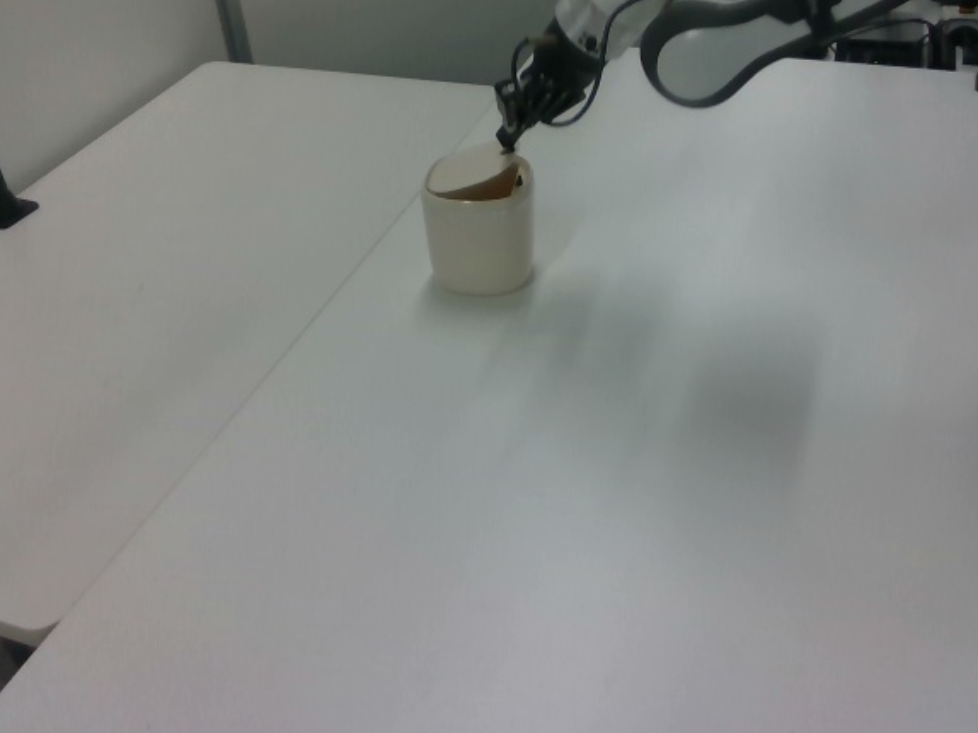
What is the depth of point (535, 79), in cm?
109.8
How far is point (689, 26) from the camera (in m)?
0.914
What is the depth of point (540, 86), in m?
1.109
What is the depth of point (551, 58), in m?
1.077
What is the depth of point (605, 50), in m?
1.045
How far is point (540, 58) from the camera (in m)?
1.087
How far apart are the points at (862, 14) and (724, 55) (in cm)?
11.6
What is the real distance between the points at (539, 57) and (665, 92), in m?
0.182
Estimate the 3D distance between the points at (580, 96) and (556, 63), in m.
0.104
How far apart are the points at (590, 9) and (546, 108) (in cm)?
15.6
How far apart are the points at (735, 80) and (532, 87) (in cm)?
24.8
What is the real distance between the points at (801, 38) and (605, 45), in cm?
21.1
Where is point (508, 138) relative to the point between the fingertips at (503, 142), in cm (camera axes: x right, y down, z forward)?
0.5, -0.1, -1.7
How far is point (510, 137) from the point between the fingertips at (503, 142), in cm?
2.1
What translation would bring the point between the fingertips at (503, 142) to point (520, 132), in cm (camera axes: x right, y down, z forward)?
1.9, -0.7, -2.6
